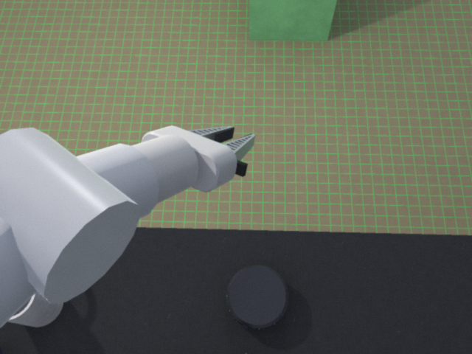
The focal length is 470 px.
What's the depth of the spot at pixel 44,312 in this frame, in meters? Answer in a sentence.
That's 0.622 m.
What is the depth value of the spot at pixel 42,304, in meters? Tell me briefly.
Somewhere near 0.607 m.
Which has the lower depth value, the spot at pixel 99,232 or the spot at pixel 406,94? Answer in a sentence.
I'd say the spot at pixel 99,232.
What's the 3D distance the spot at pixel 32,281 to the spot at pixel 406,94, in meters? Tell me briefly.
Best guess: 1.728 m.
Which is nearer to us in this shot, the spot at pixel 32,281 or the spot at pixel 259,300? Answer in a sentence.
I'd say the spot at pixel 32,281.
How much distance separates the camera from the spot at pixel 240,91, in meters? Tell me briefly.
About 1.787 m from the camera.
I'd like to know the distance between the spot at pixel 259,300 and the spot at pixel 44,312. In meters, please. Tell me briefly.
approx 0.288 m
